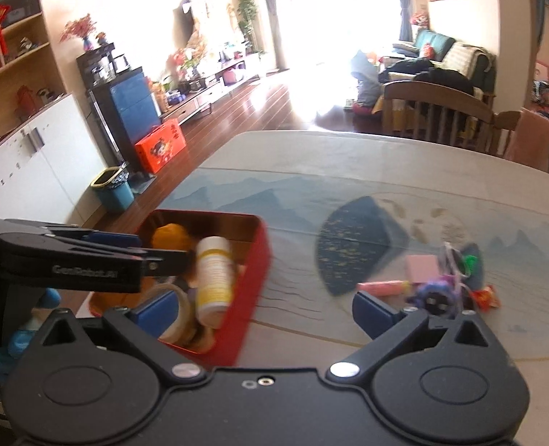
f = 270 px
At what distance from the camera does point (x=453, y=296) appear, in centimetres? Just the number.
22.5

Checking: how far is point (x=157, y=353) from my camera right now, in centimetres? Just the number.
5.9

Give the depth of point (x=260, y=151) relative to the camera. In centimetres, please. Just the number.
57.8

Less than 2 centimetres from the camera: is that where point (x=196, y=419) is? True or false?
false

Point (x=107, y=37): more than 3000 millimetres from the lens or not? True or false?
false

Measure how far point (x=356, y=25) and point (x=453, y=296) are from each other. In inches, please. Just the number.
190.0

